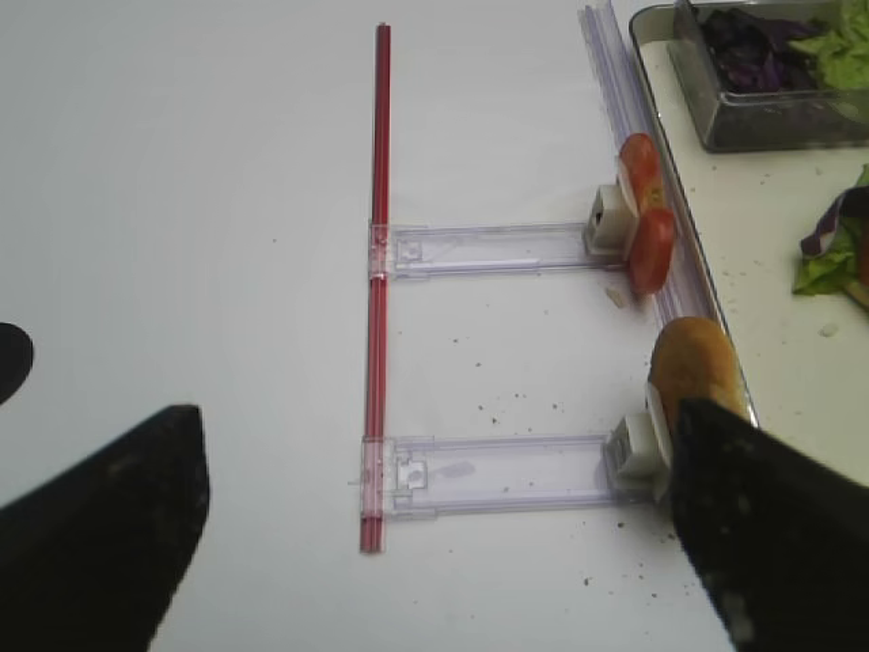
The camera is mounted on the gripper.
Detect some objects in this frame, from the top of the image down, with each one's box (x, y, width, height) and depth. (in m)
1. clear plastic container: [669, 0, 200, 152]; 0.422 m
2. purple cabbage: [701, 10, 122, 84]; 0.484 m
3. red rod: [360, 24, 31, 530]; 0.319 m
4. red tomato slice: [619, 133, 46, 82]; 0.368 m
5. white plastic block: [585, 185, 53, 74]; 0.373 m
6. purple cabbage: [800, 186, 69, 72]; 0.386 m
7. red tomato slice: [627, 208, 48, 87]; 0.345 m
8. clear plastic rail: [369, 223, 254, 57]; 0.408 m
9. bread roll: [649, 318, 99, 115]; 0.274 m
10. black round object: [0, 323, 34, 82]; 0.377 m
11. white plastic block: [611, 413, 52, 68]; 0.288 m

